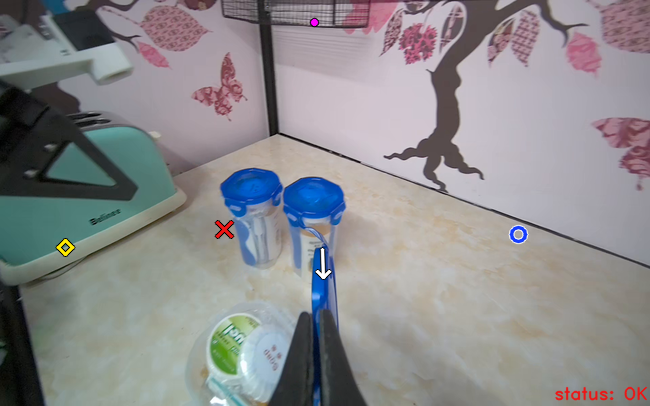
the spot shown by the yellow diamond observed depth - 14.8 inches
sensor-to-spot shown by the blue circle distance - 18.9 inches
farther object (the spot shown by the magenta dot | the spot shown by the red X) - The spot shown by the magenta dot
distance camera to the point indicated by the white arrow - 4.1 inches
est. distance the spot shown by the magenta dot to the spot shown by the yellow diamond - 28.2 inches
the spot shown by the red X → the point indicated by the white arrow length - 16.3 inches
